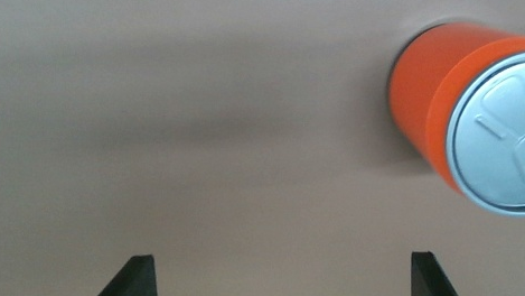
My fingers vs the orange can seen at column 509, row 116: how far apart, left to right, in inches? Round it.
8 inches to the right.
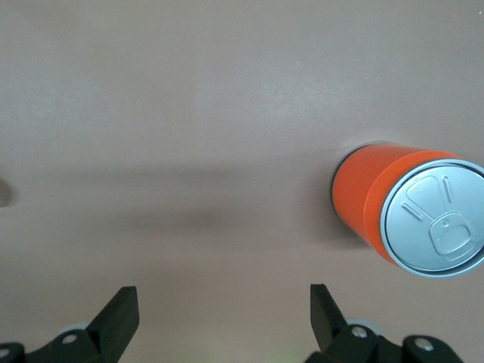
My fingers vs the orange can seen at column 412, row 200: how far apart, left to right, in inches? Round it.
9 inches to the right.
